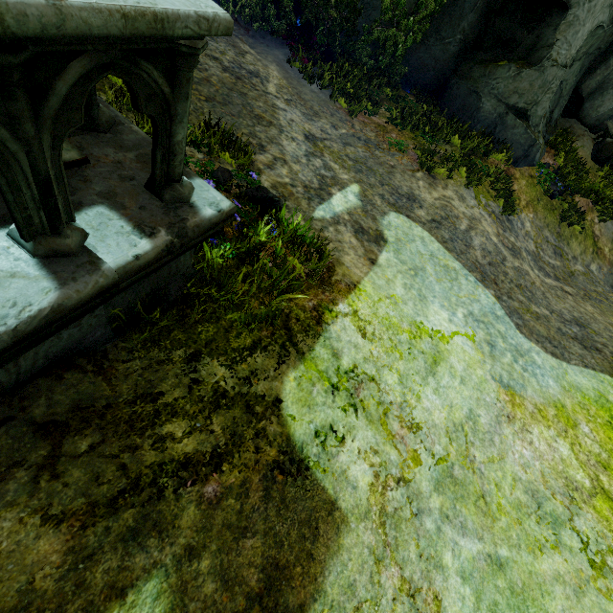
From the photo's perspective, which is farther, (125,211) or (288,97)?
(288,97)

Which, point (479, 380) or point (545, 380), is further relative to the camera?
point (545, 380)

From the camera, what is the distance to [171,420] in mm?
1962

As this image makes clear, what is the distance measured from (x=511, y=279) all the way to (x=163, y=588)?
7028 millimetres

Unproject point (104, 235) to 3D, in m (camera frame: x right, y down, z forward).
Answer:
(-1.01, -0.36, 1.54)

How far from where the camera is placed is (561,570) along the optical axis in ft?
8.95

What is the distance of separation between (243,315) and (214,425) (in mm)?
877

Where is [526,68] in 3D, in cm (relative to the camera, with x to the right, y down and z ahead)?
(559, -605, 779)

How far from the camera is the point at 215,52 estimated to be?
20.1 ft

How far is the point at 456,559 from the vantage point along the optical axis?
2.45 meters

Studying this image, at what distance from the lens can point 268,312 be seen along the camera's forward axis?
2750 millimetres

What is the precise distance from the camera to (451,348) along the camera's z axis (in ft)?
13.2

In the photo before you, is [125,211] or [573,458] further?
[573,458]

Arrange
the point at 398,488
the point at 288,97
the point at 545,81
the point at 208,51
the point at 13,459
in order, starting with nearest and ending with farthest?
1. the point at 13,459
2. the point at 398,488
3. the point at 208,51
4. the point at 288,97
5. the point at 545,81

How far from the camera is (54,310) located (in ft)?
4.24

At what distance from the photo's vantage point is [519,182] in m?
8.73

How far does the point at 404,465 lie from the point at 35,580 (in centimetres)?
248

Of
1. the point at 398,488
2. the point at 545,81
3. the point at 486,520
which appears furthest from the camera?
the point at 545,81

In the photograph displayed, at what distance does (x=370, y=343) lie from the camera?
3.39m

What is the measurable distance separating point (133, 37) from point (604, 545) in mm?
5153

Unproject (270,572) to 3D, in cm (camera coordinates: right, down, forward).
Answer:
(-22, 161, 186)

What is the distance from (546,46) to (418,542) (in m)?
11.1

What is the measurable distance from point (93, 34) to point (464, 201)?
7.73 m
